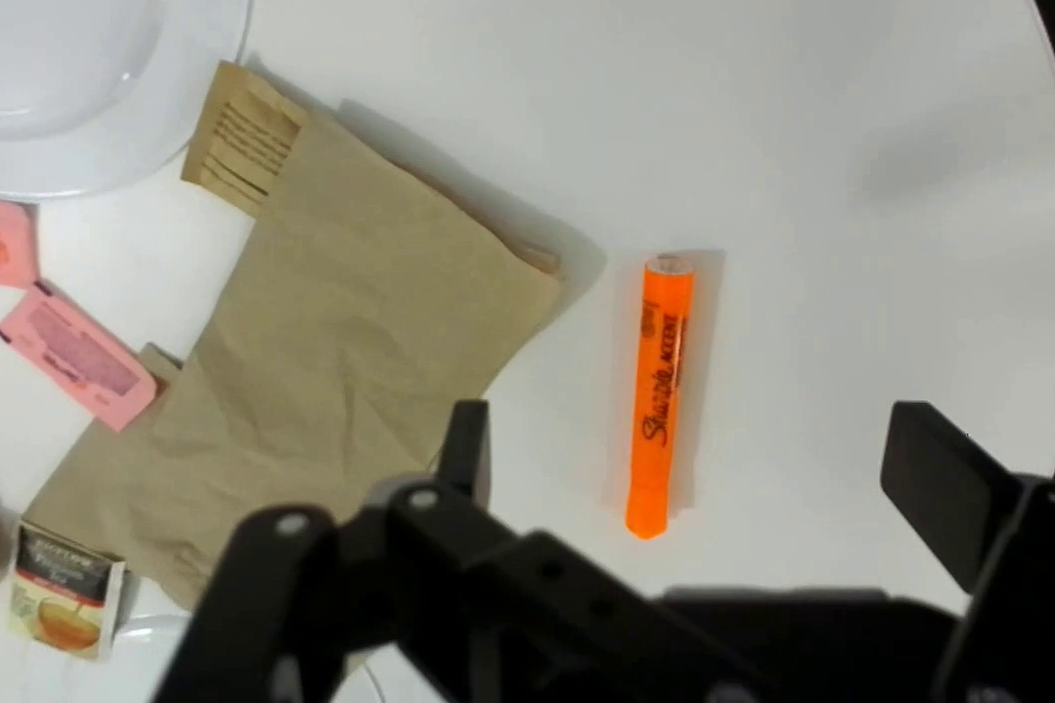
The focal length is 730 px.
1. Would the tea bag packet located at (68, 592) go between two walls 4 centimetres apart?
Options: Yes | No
No
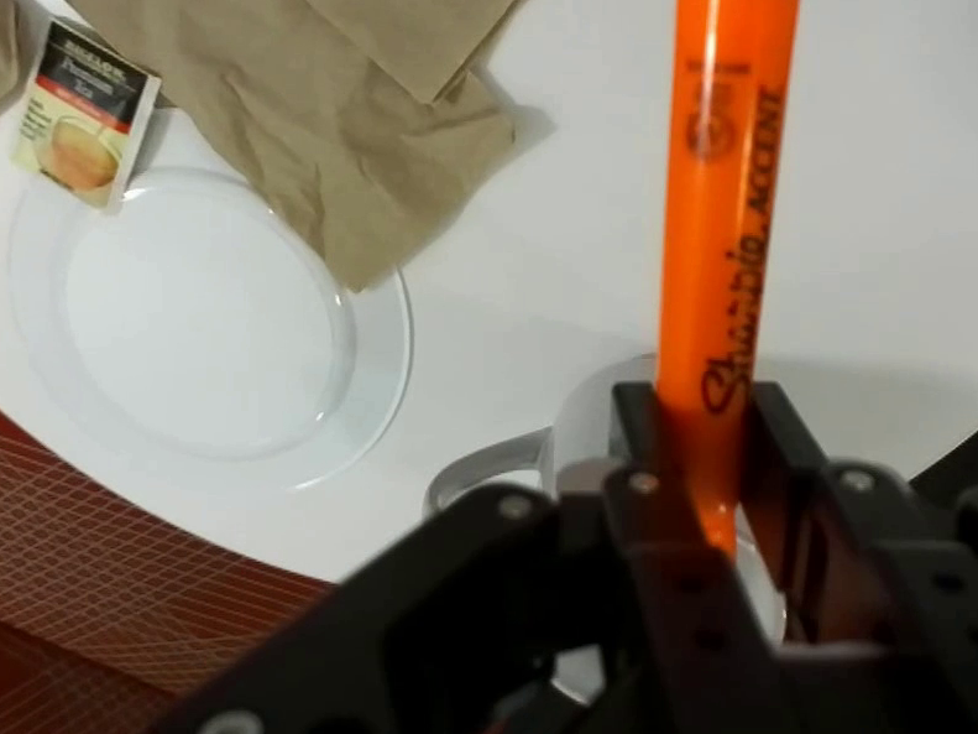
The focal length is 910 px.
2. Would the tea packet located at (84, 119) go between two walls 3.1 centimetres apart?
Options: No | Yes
No
